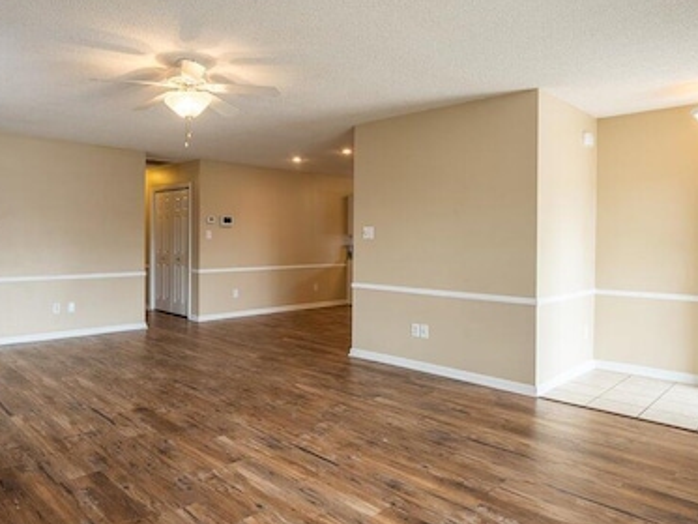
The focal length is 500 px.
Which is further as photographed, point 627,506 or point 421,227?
point 421,227

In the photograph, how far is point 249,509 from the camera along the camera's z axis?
233 centimetres

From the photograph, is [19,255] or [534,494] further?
[19,255]

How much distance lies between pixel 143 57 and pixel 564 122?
3543 mm

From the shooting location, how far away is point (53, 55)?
3023mm

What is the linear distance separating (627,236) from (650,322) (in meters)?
0.82

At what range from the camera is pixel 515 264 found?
4.36m

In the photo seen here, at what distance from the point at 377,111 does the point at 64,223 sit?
407 cm

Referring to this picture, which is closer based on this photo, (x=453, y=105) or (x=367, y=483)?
(x=367, y=483)

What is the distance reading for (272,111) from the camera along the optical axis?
4612 mm

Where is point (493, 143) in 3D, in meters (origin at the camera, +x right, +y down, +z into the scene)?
(1.20, -1.03, 4.44)

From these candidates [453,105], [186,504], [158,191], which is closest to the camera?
[186,504]

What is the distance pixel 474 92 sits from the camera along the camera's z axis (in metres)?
4.24

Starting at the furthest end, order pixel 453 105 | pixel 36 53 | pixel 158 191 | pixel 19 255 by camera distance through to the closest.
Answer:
pixel 158 191 → pixel 19 255 → pixel 453 105 → pixel 36 53

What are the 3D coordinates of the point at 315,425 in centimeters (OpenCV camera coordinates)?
(-25, 110, 342)

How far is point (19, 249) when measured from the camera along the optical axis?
5458mm

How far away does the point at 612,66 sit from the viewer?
12.1ft

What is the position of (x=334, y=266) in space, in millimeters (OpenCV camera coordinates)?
(-343, 75, 9554)

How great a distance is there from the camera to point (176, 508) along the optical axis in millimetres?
2299

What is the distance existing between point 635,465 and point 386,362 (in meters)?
2.42

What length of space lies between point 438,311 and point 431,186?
1173 mm

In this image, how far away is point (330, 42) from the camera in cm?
305

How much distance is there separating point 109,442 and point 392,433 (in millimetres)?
1781
